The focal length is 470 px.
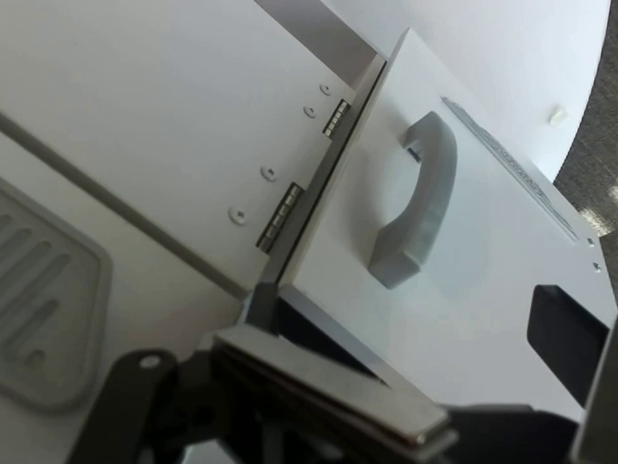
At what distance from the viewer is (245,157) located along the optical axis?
0.201m

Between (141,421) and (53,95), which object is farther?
(53,95)

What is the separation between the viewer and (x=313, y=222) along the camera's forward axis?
0.184m

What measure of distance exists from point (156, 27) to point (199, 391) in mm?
170

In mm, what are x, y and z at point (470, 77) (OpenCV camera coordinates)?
(147, -141, 429)

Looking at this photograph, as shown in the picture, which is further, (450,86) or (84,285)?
(450,86)

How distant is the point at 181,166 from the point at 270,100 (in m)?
0.078

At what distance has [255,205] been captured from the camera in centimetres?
18.8

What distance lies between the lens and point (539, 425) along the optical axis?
0.093 metres

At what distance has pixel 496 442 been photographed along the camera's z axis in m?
0.088

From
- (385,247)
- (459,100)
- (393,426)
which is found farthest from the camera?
(459,100)

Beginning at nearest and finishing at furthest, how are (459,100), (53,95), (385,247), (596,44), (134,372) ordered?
1. (134,372)
2. (53,95)
3. (385,247)
4. (459,100)
5. (596,44)

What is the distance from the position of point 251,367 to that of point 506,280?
191 mm

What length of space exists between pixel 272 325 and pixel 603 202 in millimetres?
1340

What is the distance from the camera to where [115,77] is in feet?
0.594

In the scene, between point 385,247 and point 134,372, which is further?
point 385,247

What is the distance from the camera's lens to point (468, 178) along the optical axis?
0.292 meters

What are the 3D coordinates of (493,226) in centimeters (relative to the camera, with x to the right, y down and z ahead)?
(11.0, -0.3, 28.1)

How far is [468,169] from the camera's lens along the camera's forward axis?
0.299m

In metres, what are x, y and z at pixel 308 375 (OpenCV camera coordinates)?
(0.000, 0.029, 0.096)

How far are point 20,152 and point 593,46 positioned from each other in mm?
435

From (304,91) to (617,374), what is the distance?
20.7 centimetres

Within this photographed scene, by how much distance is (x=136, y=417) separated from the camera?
3.70 inches
